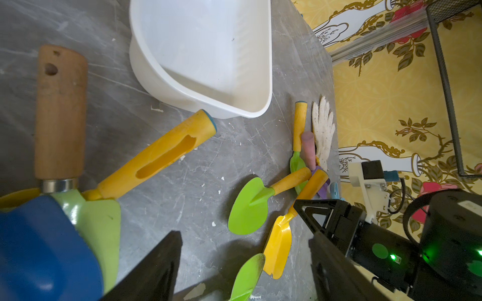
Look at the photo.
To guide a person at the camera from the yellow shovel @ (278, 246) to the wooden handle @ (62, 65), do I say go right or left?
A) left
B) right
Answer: A
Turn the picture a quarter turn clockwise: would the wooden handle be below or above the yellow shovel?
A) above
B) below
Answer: A
